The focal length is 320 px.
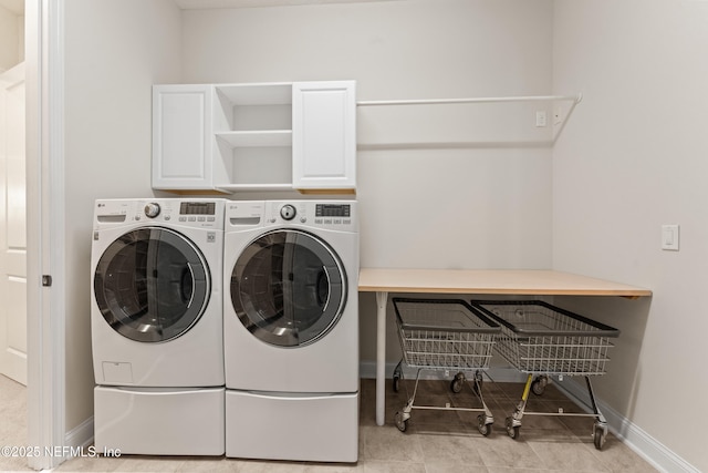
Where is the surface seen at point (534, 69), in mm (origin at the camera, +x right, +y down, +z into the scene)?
(1347, -1244, 2383)

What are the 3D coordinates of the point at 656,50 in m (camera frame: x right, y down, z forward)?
(1.43, -0.88, 1.51)

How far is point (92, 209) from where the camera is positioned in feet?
5.54

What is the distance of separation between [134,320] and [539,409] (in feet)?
7.82

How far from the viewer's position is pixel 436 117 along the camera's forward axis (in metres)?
2.42

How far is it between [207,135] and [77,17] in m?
0.81

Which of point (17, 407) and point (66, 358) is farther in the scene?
point (17, 407)

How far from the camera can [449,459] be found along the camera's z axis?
157cm

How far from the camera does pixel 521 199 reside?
2393 millimetres

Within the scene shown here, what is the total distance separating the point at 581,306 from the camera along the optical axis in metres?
2.11

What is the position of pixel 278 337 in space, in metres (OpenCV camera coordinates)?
(-0.36, 0.48, 1.54)

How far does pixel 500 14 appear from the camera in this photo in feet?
7.81

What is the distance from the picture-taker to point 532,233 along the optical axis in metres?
2.39

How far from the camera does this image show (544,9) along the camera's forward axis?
7.75 feet

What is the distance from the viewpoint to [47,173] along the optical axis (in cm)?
147

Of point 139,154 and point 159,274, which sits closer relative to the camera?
point 159,274

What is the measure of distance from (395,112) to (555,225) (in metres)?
1.45

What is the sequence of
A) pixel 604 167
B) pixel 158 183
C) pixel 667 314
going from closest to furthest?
pixel 667 314 < pixel 604 167 < pixel 158 183

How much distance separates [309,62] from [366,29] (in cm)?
50

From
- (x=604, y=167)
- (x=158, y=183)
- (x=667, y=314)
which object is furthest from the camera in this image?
(x=158, y=183)

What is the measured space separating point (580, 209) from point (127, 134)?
2.89 metres

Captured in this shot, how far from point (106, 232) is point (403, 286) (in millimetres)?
1488

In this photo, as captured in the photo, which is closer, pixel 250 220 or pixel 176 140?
pixel 250 220
